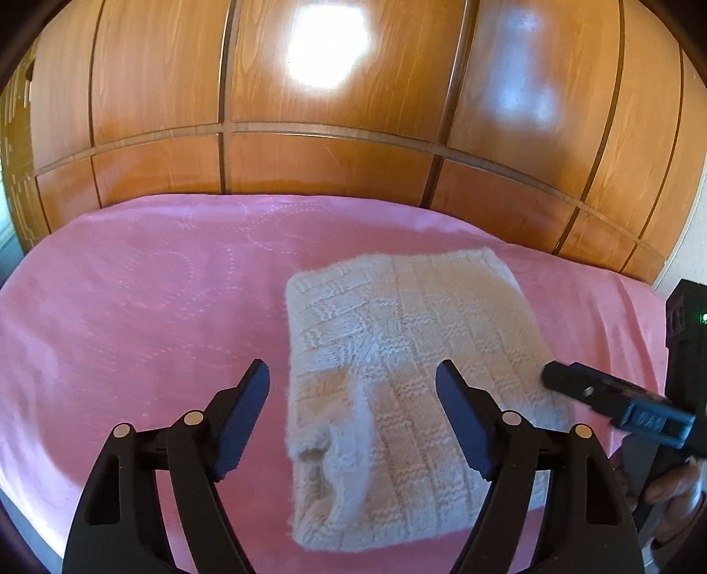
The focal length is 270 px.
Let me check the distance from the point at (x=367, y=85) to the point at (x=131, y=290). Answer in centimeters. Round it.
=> 46cm
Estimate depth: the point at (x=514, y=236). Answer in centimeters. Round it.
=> 53cm
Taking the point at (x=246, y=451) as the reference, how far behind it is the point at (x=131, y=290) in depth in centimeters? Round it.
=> 9cm
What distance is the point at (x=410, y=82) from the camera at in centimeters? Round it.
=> 34cm
